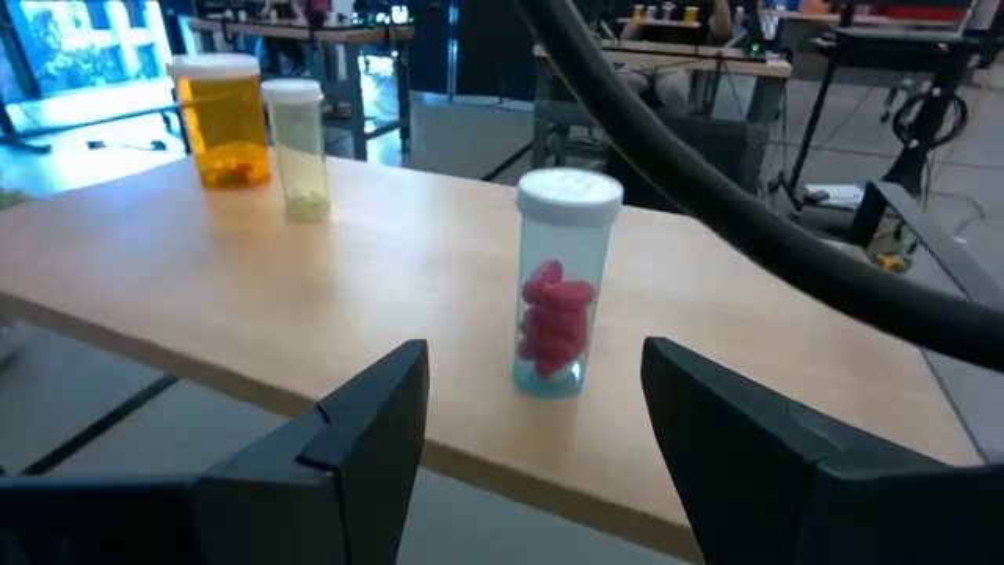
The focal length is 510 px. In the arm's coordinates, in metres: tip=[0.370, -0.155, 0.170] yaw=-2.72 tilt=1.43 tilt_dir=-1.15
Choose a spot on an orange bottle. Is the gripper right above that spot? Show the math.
Orange bottle: pixel (221, 120)
Where the gripper would land: (539, 484)
Offset right in the image ≈ -0.157 m
Offset up in the image ≈ 0.189 m
Image right, in the arm's axes = (cos(yaw), sin(yaw)) = (cos(-2.72), sin(-2.72)) = (-0.912, -0.409)
Image up, in the arm's axes = (-sin(yaw), cos(yaw)) = (0.409, -0.912)
Move = offset right × image right + offset up × image up = -0.157 × (-0.912, -0.409) + 0.189 × (0.409, -0.912) = (0.220, -0.108) m
Target = tip + move = (0.370, -0.155) + (0.220, -0.108) = (0.590, -0.263) m
Length of the move = √(0.220² + (-0.108)²) = 0.245 m
Lined up (within 0.02 m)? 0.245 ≥ 0.02, so no
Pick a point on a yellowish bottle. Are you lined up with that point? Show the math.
Yellowish bottle: pixel (297, 148)
Where the gripper would land: (539, 484)
Offset right in the image ≈ -0.107 m
Offset up in the image ≈ 0.158 m
Image right, in the arm's axes = (cos(yaw), sin(yaw)) = (cos(-2.72), sin(-2.72)) = (-0.912, -0.409)
Image up, in the arm's axes = (-sin(yaw), cos(yaw)) = (0.409, -0.912)
Move = offset right × image right + offset up × image up = -0.107 × (-0.912, -0.409) + 0.158 × (0.409, -0.912) = (0.162, -0.100) m
Target = tip + move = (0.370, -0.155) + (0.162, -0.100) = (0.532, -0.255) m
Length of the move = √(0.162² + (-0.100)²) = 0.190 m
Lined up (within 0.02 m)? 0.190 ≥ 0.02, so no
